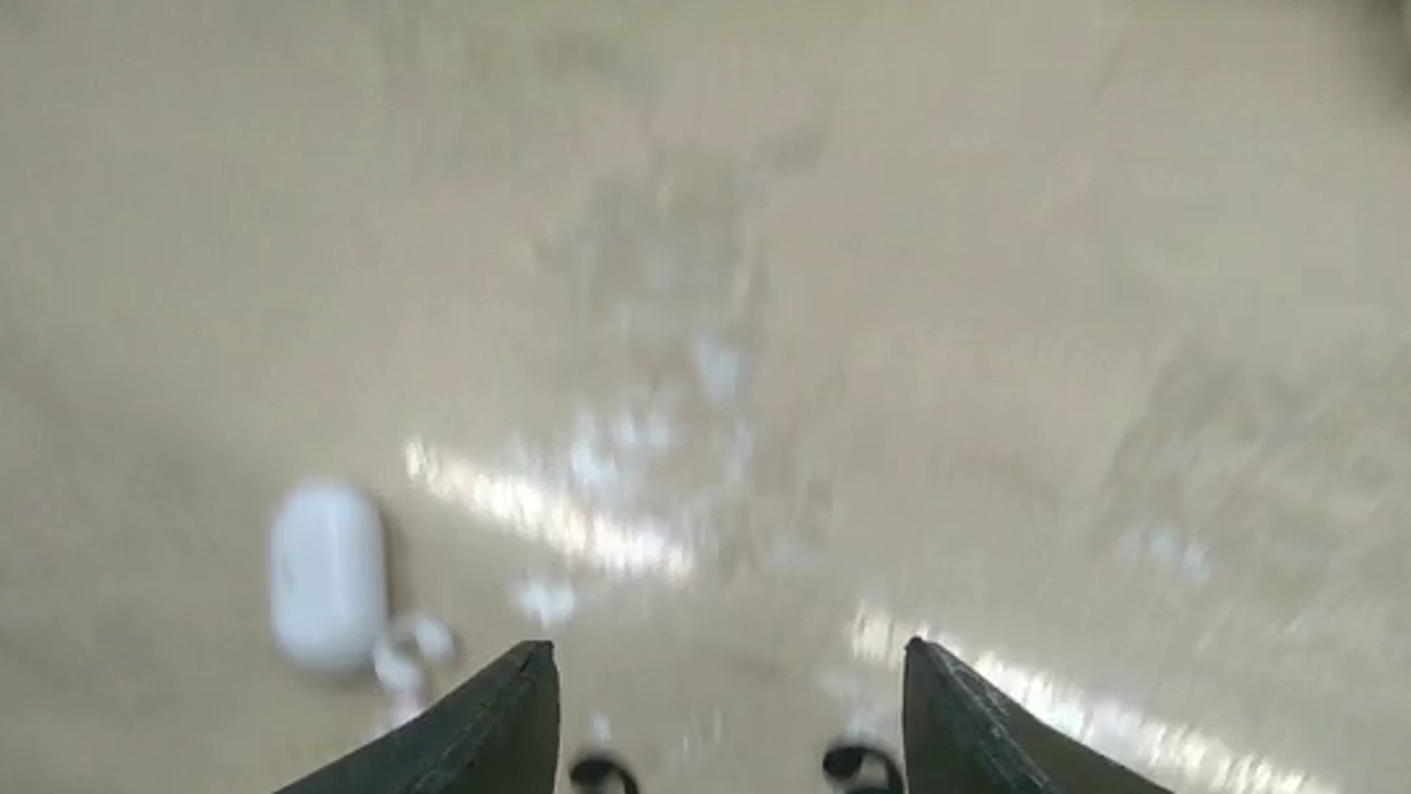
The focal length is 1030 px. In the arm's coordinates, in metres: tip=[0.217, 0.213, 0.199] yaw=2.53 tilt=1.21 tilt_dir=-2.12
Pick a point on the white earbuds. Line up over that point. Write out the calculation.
White earbuds: pixel (324, 579)
Where the gripper would land: (831, 785)
Gap right in the picture ≈ -0.163 m
Gap up in the picture ≈ 0.067 m
Picture right, in the arm's axes = (cos(yaw), sin(yaw)) = (cos(2.53), sin(2.53)) = (-0.819, 0.574)
Picture up, in the arm's axes = (-sin(yaw), cos(yaw)) = (-0.574, -0.819)
Move = gap right × picture right + gap up × picture up = -0.163 × (-0.819, 0.574) + 0.067 × (-0.574, -0.819) = (0.095, -0.148) m
New position = tip + move = (0.217, 0.213) + (0.095, -0.148) = (0.312, 0.065) m
Length of the move = √(0.095² + (-0.148)²) = 0.176 m
Lined up before moving (within 0.02 m)? 0.176 ≥ 0.02, so no
